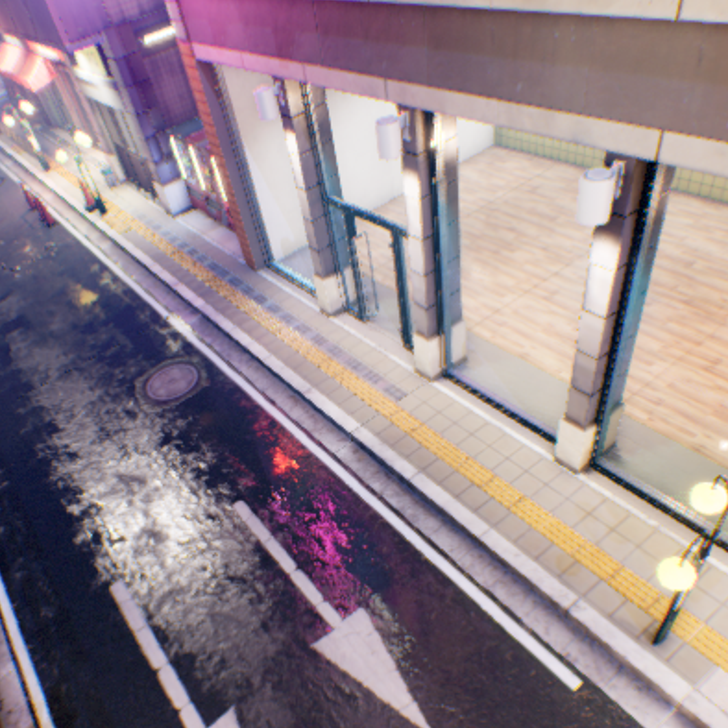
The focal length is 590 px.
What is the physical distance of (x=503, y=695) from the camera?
6253mm

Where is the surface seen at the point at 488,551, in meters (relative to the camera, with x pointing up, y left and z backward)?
(-2.49, -1.62, -7.62)

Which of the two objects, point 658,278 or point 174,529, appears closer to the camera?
point 174,529

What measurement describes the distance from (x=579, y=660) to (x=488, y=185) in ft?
38.4

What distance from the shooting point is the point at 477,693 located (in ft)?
20.7

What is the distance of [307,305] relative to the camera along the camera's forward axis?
493 inches

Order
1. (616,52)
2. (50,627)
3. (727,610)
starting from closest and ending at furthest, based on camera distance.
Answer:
(616,52) < (727,610) < (50,627)

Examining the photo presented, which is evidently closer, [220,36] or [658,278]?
[220,36]

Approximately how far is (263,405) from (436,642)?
5341mm

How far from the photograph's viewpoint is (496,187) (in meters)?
15.3

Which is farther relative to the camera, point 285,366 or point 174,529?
point 285,366

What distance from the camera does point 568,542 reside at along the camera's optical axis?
7442mm

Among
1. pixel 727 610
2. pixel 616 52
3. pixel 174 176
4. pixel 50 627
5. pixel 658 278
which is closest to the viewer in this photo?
pixel 616 52

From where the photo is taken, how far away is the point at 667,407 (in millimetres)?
9046

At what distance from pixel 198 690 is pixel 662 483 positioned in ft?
21.5

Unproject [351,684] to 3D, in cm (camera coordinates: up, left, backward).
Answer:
(-380, 14, -652)

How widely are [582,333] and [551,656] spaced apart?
3.72 meters

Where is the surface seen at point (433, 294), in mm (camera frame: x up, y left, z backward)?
(967, -1004, -9277)

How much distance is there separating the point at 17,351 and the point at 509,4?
12191mm

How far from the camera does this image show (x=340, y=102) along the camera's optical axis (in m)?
13.6

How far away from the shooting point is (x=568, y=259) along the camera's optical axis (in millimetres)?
12429

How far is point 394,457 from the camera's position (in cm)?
895

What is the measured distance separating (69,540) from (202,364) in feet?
14.3
